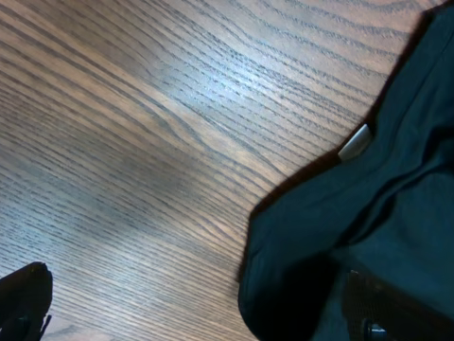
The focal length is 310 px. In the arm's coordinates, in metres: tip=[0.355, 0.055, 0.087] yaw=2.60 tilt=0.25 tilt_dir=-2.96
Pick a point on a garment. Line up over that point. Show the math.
Garment: pixel (393, 216)
Spot straight below the gripper: (168, 181)
Error right in the image: about 0.160 m
Error up in the image: about -0.033 m
Image right, in the arm's axes = (cos(yaw), sin(yaw)) = (cos(2.60), sin(2.60)) = (-0.857, 0.516)
Image up, in the arm's axes = (-sin(yaw), cos(yaw)) = (-0.516, -0.857)
Move = error right * image right + error up * image up = 0.160 * (-0.857, 0.516) + (-0.033) * (-0.516, -0.857) = (-0.120, 0.111) m
Goal = tip + move = (0.355, 0.055) + (-0.120, 0.111) = (0.235, 0.166) m
Distance to move = sqrt((-0.120)^2 + 0.111^2) = 0.163 m
Lined up to begin with (within 0.02 m)? 0.163 >= 0.02, so no
